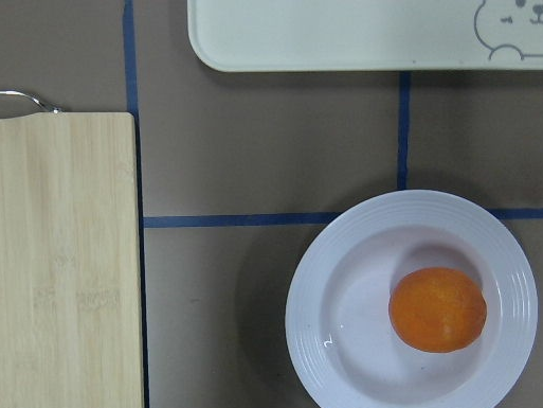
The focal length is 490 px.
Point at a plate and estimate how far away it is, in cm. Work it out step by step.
Position in the image: (377, 384)
Edge pixels: (287, 342), (535, 287)
Size in pixels = sqrt((535 - 287)**2 + (342 - 287)**2) = 254 px
Real size ~ 22.5 cm
Distance from the camera = focal length * real size / size in pixels = 490 * 22.5 / 254 = 43.4 cm
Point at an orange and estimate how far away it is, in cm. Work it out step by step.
Position in the image: (437, 304)
Edge pixels: (437, 267), (437, 352)
Size in pixels = 352 - 267 = 85 px
Real size ~ 7.0 cm
Distance from the camera = focal length * real size / size in pixels = 490 * 7.0 / 85 = 40.4 cm
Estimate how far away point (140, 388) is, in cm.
44.9
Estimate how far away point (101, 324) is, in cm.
44.1
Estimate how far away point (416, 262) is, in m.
0.450
